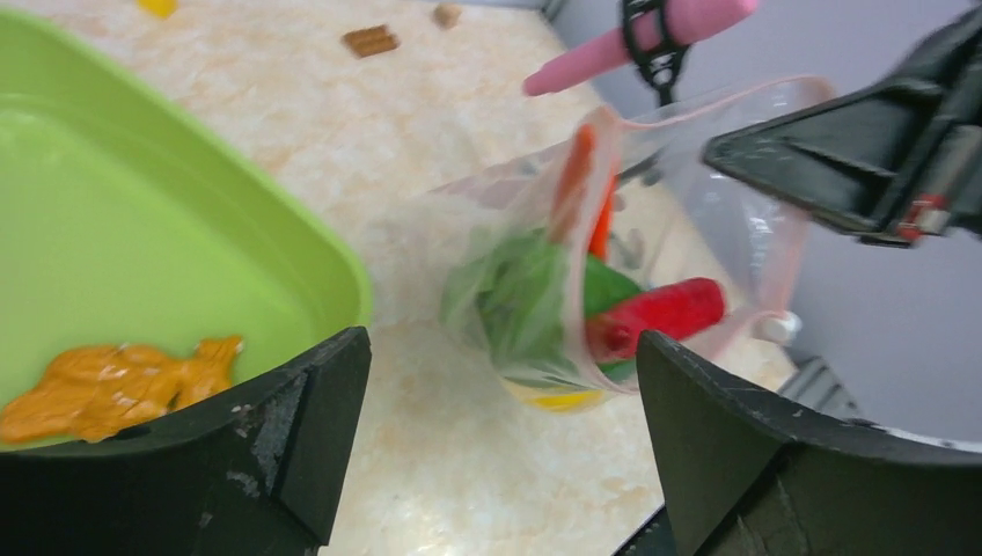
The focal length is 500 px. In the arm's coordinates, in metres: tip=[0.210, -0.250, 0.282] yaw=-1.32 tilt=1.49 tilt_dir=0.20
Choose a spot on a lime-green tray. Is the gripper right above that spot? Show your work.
Lime-green tray: at (165, 254)
Spot straight below the gripper: (327, 502)
Gap right in the image: about -0.153 m
Gap up in the image: about 0.160 m
Image right, in the arm's axes = (cos(yaw), sin(yaw)) = (cos(-1.32), sin(-1.32)) = (0.248, -0.969)
Image up, in the arm's axes = (-sin(yaw), cos(yaw)) = (0.969, 0.248)
Move = gap right * image right + gap up * image up = -0.153 * (0.248, -0.969) + 0.160 * (0.969, 0.248) = (0.117, 0.188) m
Goal = tip + move = (0.210, -0.250) + (0.117, 0.188) = (0.327, -0.062) m
Distance to move = sqrt(0.117^2 + 0.188^2) = 0.221 m
Lined up (within 0.02 m)? 0.221 >= 0.02, so no
